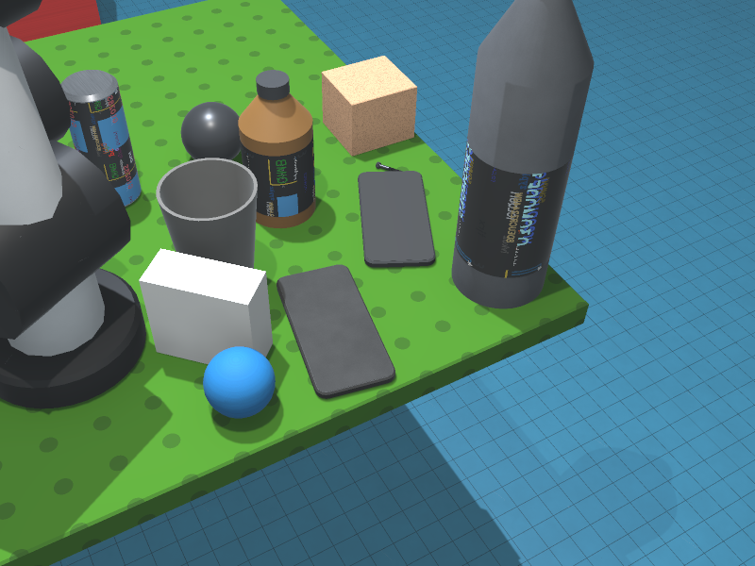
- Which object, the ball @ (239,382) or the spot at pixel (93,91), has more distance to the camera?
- The spot at pixel (93,91).
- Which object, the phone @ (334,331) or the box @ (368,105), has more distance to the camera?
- The box.
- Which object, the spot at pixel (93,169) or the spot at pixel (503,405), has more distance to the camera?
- The spot at pixel (503,405).
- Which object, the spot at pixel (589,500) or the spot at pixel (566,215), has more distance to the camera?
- The spot at pixel (566,215).
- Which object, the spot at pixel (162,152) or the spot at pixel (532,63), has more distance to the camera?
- The spot at pixel (162,152).
